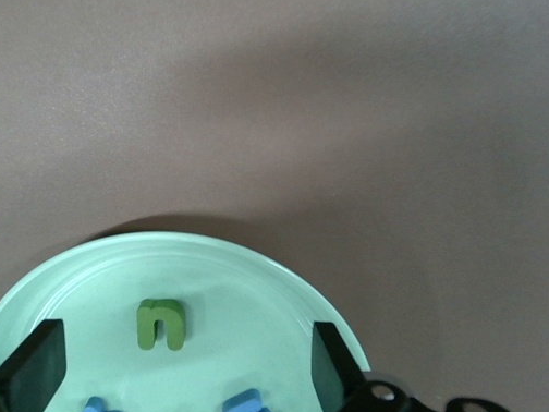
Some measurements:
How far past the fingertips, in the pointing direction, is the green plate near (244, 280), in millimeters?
Something like 44 millimeters.

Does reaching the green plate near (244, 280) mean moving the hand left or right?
Right for the green plate near (244, 280).

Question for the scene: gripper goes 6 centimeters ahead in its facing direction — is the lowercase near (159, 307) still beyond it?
no

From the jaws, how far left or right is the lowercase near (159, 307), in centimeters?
1.7 centimeters left to line up with the lowercase near (159, 307).

